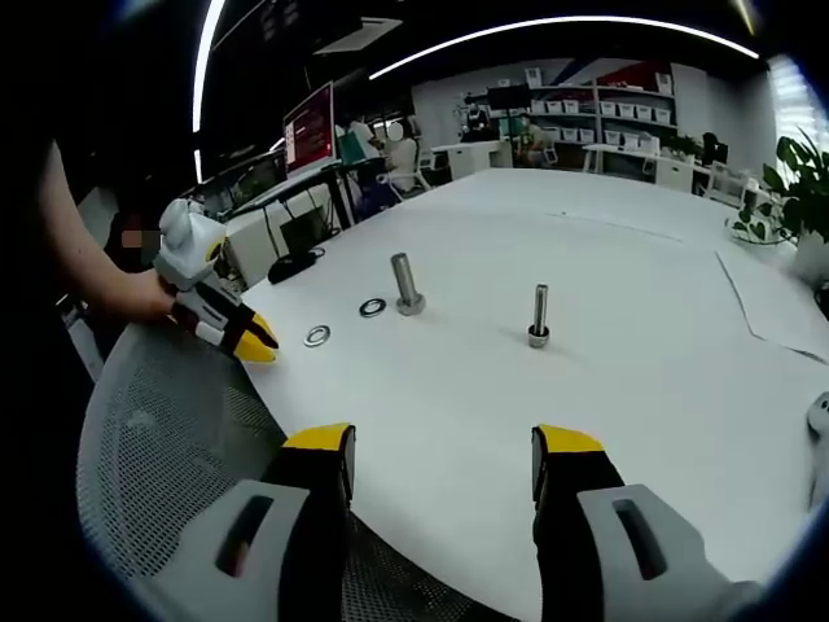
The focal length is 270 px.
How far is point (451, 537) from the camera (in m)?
0.12
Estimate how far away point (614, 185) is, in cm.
67.9
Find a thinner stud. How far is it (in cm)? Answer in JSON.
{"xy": [538, 316], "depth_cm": 22.3}
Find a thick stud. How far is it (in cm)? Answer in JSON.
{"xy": [408, 283], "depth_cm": 29.9}
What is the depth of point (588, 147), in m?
2.31
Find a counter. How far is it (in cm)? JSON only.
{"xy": [622, 389], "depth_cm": 17.6}
